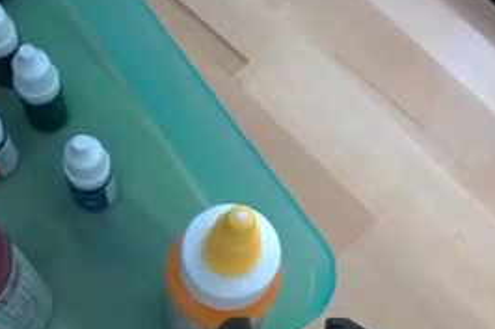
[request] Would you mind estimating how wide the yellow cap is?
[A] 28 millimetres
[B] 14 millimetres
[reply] [B]
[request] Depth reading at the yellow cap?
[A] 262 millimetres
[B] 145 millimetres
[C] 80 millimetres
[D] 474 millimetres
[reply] [B]
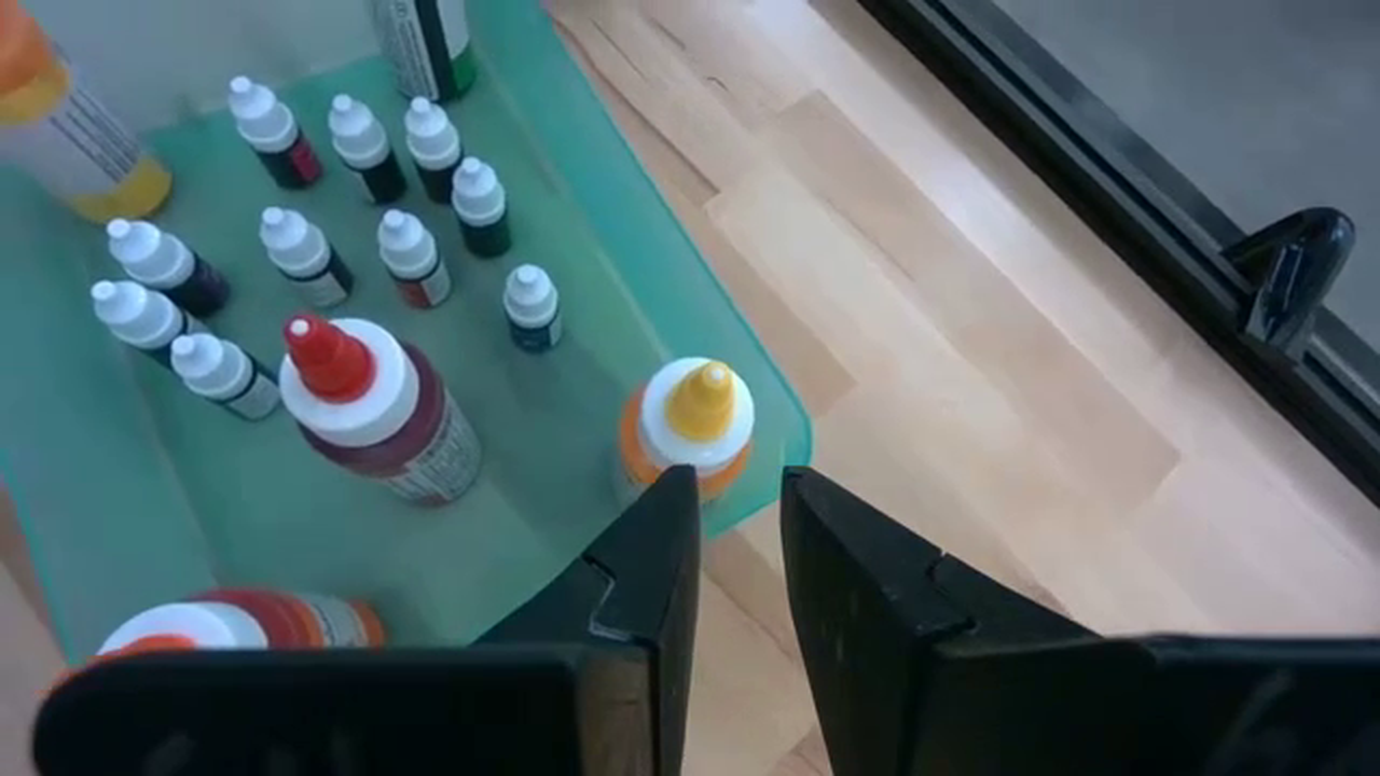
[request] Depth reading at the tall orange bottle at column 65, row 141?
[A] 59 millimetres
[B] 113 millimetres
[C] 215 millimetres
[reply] [C]
